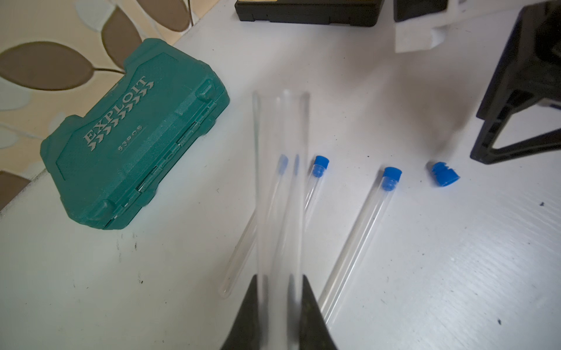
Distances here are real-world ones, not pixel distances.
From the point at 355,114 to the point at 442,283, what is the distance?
18.0cm

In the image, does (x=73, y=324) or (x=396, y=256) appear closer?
(x=396, y=256)

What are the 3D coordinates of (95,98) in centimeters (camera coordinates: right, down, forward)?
(-35.1, -13.5, 37.1)

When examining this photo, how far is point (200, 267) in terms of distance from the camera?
0.221 metres

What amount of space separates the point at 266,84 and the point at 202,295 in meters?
0.268

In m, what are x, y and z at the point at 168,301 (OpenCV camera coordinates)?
(-0.124, 0.131, 0.216)

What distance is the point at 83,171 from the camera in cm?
24.1

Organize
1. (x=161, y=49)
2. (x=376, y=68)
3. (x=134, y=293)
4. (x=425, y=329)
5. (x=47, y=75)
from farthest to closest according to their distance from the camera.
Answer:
1. (x=47, y=75)
2. (x=161, y=49)
3. (x=376, y=68)
4. (x=134, y=293)
5. (x=425, y=329)

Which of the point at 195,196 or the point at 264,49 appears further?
the point at 264,49

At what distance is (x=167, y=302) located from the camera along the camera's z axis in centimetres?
21.5

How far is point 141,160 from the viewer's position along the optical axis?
23.3 cm

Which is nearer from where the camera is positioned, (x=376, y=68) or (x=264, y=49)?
(x=376, y=68)

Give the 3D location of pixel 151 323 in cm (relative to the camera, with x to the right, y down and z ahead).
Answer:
(-14.0, 15.2, 21.2)

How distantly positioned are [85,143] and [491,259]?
0.461 meters

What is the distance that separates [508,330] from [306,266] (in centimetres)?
15.6

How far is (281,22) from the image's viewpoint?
33.4 centimetres

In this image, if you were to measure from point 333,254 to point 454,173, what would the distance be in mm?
135

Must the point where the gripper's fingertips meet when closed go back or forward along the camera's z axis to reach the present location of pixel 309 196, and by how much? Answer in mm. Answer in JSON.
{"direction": "forward", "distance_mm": 124}

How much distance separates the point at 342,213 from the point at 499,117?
0.473ft

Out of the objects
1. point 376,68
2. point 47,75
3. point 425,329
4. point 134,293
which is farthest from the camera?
point 47,75

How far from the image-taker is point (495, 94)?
0.148 m

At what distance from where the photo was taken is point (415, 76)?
240 millimetres

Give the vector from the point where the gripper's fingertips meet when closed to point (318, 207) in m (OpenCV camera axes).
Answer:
(0.042, -0.017, 0.118)

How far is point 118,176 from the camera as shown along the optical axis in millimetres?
226

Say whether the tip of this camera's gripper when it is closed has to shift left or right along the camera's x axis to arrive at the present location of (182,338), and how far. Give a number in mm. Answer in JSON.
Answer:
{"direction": "left", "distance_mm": 100}

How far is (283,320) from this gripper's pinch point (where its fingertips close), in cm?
2.3

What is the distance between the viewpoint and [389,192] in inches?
7.93
